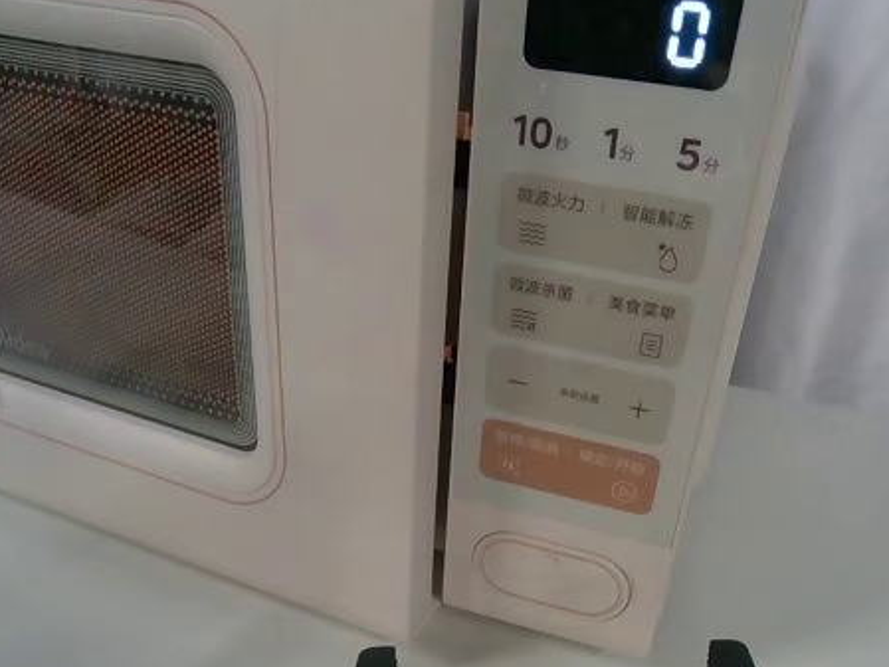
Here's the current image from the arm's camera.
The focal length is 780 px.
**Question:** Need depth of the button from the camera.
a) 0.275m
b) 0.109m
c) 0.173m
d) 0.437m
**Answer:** a) 0.275m

